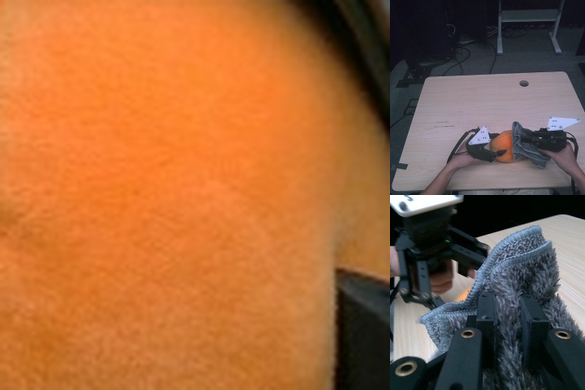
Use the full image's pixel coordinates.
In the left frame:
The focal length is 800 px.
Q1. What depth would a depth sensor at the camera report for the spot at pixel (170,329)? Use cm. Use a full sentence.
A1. In this image, the depth of the spot at pixel (170,329) is roughly 7.7 centimetres.

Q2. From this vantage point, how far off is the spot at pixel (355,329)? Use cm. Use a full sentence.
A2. The depth of the spot at pixel (355,329) is 9.2 centimetres.

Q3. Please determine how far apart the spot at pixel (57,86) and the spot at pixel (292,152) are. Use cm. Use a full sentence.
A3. The direct distance between the spot at pixel (57,86) and the spot at pixel (292,152) works out to 2.7 centimetres.

